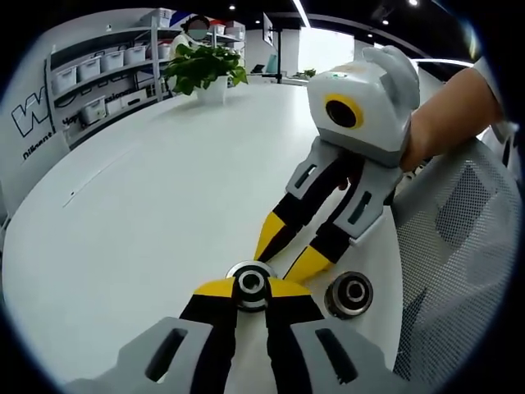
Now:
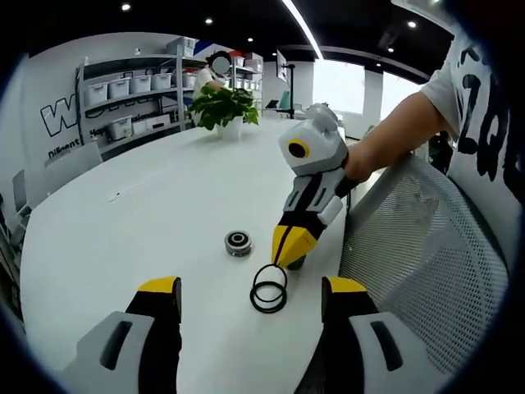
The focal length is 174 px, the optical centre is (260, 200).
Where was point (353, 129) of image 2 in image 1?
hidden
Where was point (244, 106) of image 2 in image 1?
[229, 63]
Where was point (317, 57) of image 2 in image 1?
[303, 24]
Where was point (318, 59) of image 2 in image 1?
[305, 27]
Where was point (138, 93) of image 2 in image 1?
[110, 70]
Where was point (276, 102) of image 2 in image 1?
[261, 66]
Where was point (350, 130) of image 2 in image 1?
hidden
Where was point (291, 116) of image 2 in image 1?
[278, 82]
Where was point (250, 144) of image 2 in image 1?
[239, 108]
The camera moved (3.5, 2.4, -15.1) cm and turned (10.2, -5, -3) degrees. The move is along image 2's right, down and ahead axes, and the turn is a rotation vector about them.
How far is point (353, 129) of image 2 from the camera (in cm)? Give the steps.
Match in image 1: hidden, so can't triangulate
Depth ≈ 449.7 cm
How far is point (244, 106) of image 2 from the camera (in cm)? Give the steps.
Match in image 1: (229, 63)
Lens distortion: too large to triangulate
Depth ≈ 77.2 cm
